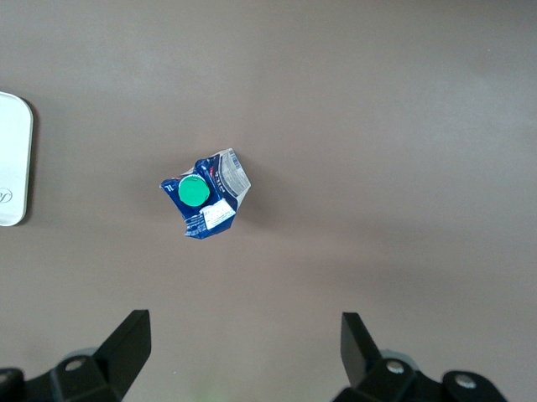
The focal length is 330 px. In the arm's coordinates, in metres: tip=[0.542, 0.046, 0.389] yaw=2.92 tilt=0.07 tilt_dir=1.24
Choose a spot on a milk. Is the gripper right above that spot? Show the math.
Milk: pixel (205, 195)
Going straight down, the gripper lands at: (263, 195)
Gap right in the image ≈ -0.057 m
Gap up in the image ≈ 0.034 m
Image right, in the arm's axes = (cos(yaw), sin(yaw)) = (cos(2.92), sin(2.92)) = (-0.976, 0.220)
Image up, in the arm's axes = (-sin(yaw), cos(yaw)) = (-0.220, -0.976)
Move = gap right · image right + gap up · image up = -0.057 · (-0.976, 0.220) + 0.034 · (-0.220, -0.976) = (0.048, -0.046) m
New position = tip + move = (0.542, 0.046) + (0.048, -0.046) = (0.590, 0.000) m
Distance to move = √(0.048² + (-0.046)²) = 0.066 m
Lined up (within 0.02 m)? 0.066 ≥ 0.02, so no
